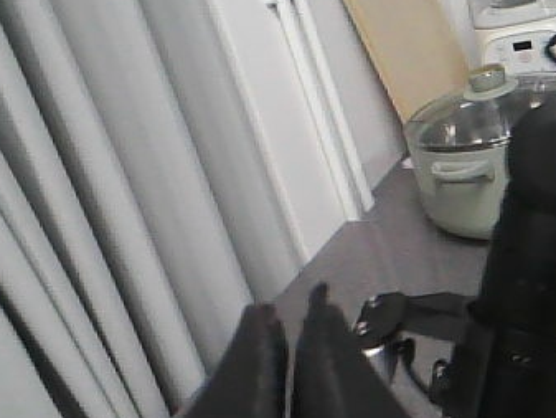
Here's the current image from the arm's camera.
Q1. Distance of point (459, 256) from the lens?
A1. 1.01 metres

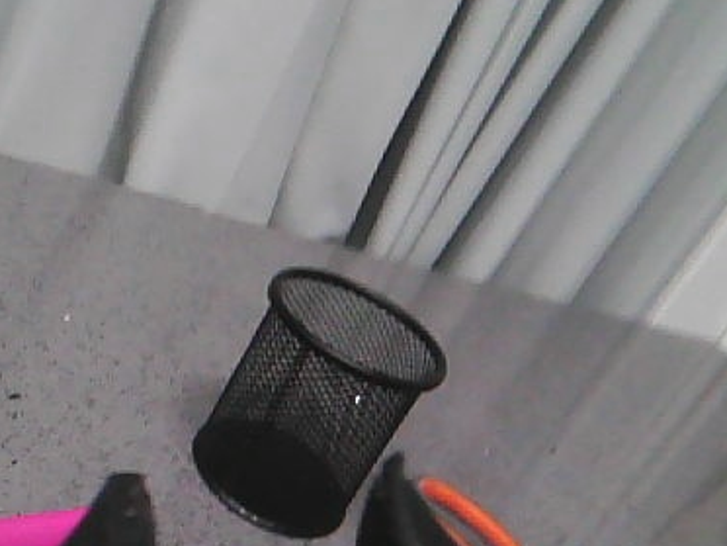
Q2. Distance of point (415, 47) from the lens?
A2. 0.78 metres

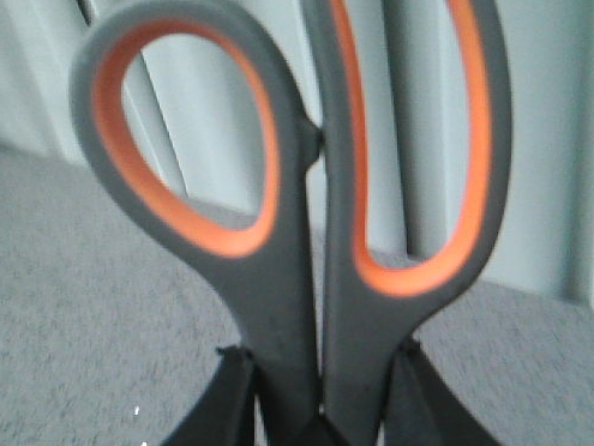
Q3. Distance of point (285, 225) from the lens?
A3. 0.10 metres

